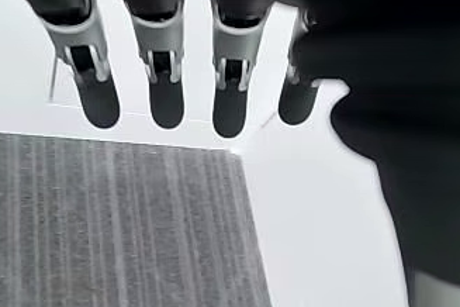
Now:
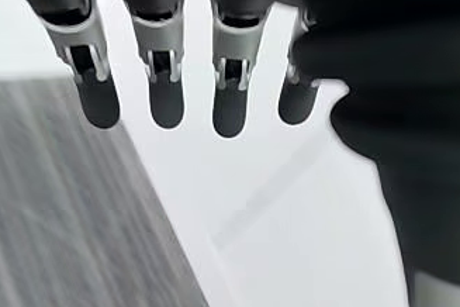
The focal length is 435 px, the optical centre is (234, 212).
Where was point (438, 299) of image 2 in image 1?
on the gripper
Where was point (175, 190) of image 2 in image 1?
[284, 281]
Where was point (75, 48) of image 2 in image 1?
on the gripper
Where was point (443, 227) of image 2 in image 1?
on the gripper
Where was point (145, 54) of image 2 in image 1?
on the gripper
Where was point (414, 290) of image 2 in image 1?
on the gripper
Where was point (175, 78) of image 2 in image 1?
on the gripper
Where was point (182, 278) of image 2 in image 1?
out of view
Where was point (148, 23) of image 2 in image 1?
on the gripper
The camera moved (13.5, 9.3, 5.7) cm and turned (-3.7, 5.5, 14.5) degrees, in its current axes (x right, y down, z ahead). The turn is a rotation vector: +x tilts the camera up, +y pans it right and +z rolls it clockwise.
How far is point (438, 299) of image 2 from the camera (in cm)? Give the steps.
Match in image 1: it moves with the camera, so can't triangulate
Depth by eye ~ 6.1 cm
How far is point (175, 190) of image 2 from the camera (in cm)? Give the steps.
Match in image 1: (284, 281)
Lens distortion: small
With the camera's turn undone = (284, 281) rotated by (3.7, -5.5, -14.5) degrees = (254, 243)
Parallax in x = 254 - 175 = 79 px
Pixels from centre = 254 - 234 = 20 px
Depth = (focal length * move right - pixels from centre * move ahead) / parallax = (435 * 13.5 - 20 * 5.7) / 79 = (5872.5 - 114) / 79 = 5758.5 / 79 = 72.9 cm
